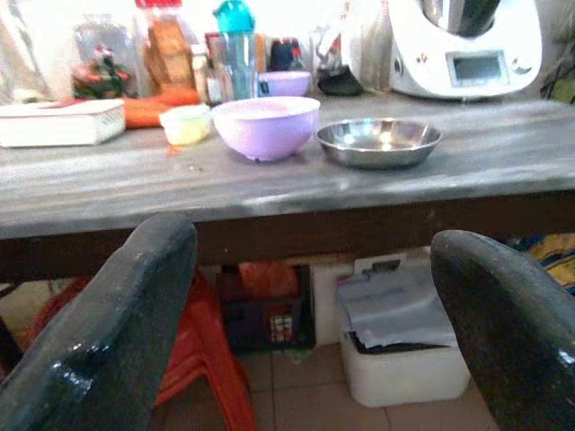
distance the spot at pixel (221, 340) and the spot at pixel (400, 241)
Answer in cm.
Answer:
41.6
camera to the spot at pixel (362, 360) distance pls
Answer in cm.
Answer:
85.4
What's nearer the camera in this picture, the spot at pixel (538, 274) or the spot at pixel (342, 47)?
Answer:
spot at pixel (538, 274)
Compute the depth of the spot at pixel (400, 241) in camera coordinates. Answer in cm.
Answer:
41.3
What's the camera depth reading for the spot at pixel (221, 340)? Answer in cm.
Answer:
67.5
Please estimate how far the spot at pixel (362, 360) lies from the spot at pixel (342, 47). Answer in cm.
Answer:
75.8
Looking at this photo, what's the depth of the spot at pixel (324, 219)? Answer in cm.
Answer:
38.6
